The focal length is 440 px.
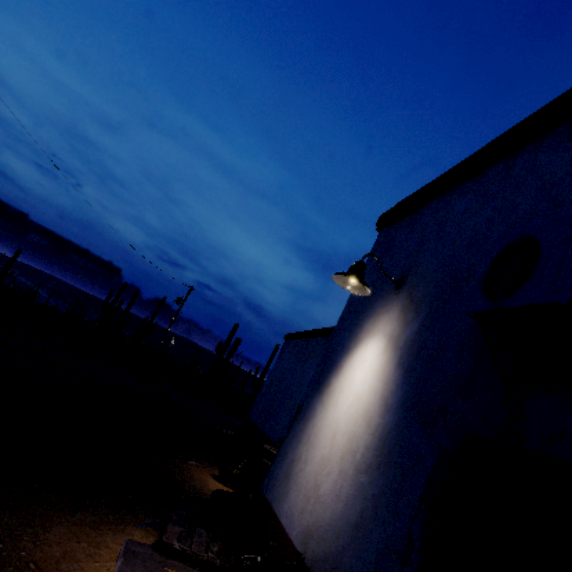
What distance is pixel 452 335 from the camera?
10.8 feet

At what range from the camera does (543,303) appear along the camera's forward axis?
1921 millimetres

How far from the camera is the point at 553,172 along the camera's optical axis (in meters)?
3.14

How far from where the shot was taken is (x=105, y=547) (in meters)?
4.33

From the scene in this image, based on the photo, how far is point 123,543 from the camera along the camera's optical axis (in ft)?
14.9

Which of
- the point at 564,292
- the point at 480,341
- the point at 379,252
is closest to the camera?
the point at 564,292

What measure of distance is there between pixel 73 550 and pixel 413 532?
3128 millimetres

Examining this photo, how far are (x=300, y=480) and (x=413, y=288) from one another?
2.36 meters

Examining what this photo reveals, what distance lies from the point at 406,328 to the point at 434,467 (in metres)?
1.61

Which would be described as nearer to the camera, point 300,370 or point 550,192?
point 550,192

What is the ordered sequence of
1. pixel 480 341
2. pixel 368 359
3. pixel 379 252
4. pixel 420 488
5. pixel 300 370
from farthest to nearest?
1. pixel 300 370
2. pixel 379 252
3. pixel 368 359
4. pixel 480 341
5. pixel 420 488

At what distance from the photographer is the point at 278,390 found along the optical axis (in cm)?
1434

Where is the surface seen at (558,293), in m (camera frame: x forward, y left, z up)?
(1.86, -1.24, -0.04)

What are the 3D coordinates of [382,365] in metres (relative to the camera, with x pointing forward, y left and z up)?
(4.21, -0.96, -0.78)

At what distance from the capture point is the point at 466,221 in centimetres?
408

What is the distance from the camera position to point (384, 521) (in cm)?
292

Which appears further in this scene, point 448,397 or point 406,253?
point 406,253

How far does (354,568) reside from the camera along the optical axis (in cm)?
297

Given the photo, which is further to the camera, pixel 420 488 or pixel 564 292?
pixel 420 488

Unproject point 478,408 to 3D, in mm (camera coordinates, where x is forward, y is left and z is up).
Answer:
(2603, -1213, -765)

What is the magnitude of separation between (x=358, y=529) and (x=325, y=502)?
0.74 metres

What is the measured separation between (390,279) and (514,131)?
6.73 feet

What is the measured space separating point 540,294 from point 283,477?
4.06 metres
